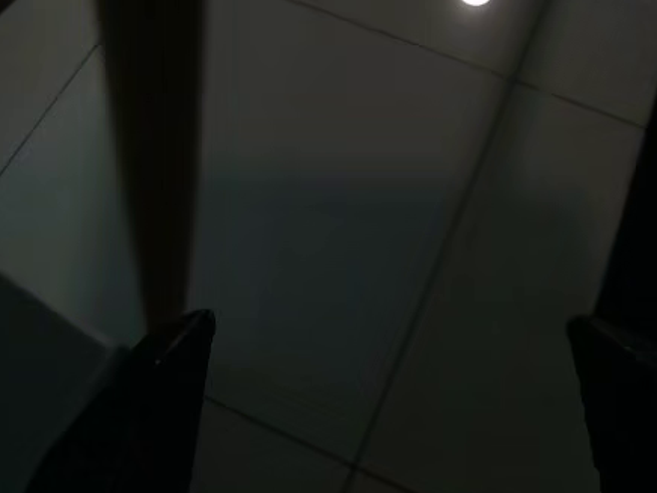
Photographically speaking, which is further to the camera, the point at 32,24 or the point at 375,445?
the point at 32,24

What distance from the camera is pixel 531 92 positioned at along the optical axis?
88.1 centimetres

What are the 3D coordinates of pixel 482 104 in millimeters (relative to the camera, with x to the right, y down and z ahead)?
(222, -203, 877)

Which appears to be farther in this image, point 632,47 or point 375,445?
point 632,47

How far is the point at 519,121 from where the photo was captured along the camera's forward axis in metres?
0.87

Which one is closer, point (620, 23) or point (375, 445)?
point (375, 445)

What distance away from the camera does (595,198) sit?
0.82 meters

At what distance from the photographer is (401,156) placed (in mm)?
855

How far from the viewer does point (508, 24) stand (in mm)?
917

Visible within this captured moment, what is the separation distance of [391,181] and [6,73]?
58.6 cm

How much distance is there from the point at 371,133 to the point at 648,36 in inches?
17.51

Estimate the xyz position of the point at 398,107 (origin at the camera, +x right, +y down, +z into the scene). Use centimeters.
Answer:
(10.1, -19.8, 88.0)

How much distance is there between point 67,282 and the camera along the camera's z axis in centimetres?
79.9

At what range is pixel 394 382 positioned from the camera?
0.74 metres

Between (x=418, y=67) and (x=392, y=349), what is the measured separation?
1.373ft

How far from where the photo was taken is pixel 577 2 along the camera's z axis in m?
0.92

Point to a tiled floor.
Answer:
(363,171)

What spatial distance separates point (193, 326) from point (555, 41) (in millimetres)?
934
